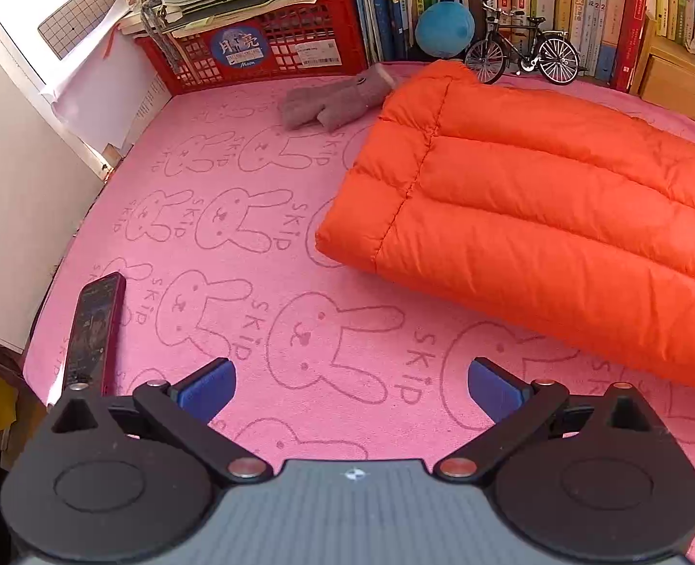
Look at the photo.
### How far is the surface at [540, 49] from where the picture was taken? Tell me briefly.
Somewhere near 0.321 m.

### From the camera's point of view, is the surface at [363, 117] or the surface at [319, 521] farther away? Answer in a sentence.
It's the surface at [363, 117].

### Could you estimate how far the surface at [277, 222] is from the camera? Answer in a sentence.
The camera is 0.325 m from the surface at [277, 222].

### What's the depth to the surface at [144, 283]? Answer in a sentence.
I'd estimate 0.335 m.

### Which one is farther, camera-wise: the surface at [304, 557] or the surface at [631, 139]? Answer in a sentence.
The surface at [631, 139] is further.

